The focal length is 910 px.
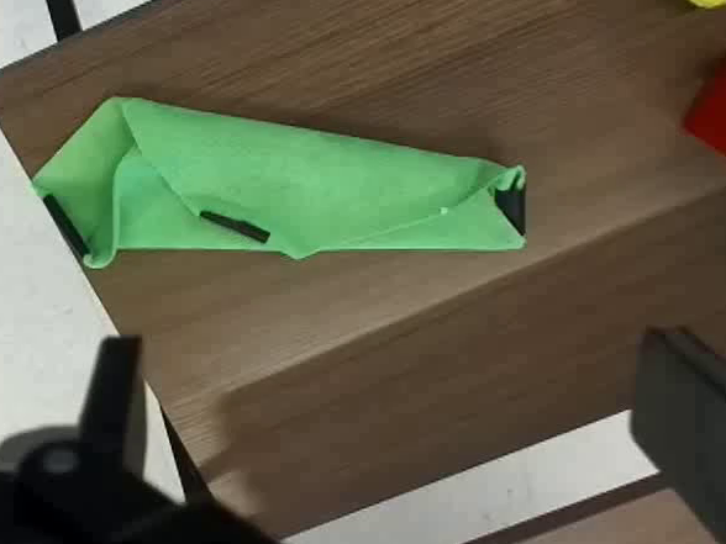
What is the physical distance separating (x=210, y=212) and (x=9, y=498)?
469mm

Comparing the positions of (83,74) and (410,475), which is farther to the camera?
(410,475)

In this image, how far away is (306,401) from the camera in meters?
0.69

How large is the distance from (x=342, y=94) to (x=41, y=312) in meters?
1.01

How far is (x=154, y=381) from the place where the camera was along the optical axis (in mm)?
657

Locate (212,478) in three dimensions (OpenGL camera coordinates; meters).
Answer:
(-0.118, -0.163, -0.705)

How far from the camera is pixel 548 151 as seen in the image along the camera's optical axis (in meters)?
0.63

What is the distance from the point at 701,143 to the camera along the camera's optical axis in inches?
25.34

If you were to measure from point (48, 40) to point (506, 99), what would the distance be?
2.758ft

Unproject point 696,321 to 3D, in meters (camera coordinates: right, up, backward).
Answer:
(0.245, -0.037, -0.715)

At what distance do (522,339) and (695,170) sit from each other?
0.17m

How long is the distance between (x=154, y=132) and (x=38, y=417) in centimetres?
114.0

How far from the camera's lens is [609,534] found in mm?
888

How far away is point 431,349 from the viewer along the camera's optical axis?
2.246ft

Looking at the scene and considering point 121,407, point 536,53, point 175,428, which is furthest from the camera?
point 175,428

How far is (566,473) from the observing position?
181.6 cm

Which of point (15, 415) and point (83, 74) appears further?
point (15, 415)

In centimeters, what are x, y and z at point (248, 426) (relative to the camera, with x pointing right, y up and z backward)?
(-8.8, -11.8, -68.8)

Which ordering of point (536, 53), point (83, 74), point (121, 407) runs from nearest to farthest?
point (121, 407), point (83, 74), point (536, 53)

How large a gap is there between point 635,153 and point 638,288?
107 millimetres

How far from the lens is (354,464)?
2.372 ft

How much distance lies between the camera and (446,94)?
59.8cm
